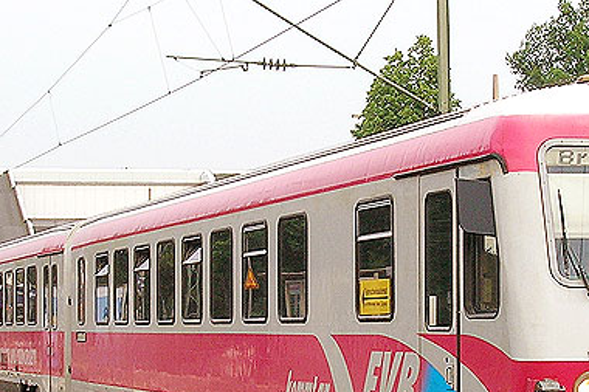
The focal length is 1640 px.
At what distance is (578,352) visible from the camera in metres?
9.52

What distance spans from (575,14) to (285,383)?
67466mm

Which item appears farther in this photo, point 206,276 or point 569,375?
point 206,276

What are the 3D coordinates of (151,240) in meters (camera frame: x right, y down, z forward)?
(-1.53, 0.48, 17.49)

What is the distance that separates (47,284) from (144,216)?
5.17m

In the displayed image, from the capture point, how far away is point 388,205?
11398 millimetres

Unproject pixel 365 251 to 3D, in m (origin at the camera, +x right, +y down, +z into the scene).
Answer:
(0.51, 0.40, 11.78)

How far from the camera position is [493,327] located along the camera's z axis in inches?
388

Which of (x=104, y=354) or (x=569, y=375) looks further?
(x=104, y=354)

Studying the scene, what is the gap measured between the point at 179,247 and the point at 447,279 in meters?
6.28

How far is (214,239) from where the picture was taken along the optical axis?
1521cm

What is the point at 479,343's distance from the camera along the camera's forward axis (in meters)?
10.0

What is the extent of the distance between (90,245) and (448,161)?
1045cm

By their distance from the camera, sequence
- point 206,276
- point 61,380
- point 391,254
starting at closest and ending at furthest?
point 391,254 < point 206,276 < point 61,380

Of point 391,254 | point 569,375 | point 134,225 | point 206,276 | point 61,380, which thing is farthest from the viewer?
point 61,380

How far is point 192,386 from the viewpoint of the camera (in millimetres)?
15811

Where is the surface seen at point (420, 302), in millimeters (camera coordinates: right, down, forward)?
(840, 711, 10849)

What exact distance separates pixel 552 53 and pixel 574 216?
69.9 m

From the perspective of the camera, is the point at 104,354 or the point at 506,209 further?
the point at 104,354

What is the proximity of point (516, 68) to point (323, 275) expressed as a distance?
67967 mm

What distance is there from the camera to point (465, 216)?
989cm

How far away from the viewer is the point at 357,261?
11.9 m

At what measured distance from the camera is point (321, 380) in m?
12.6
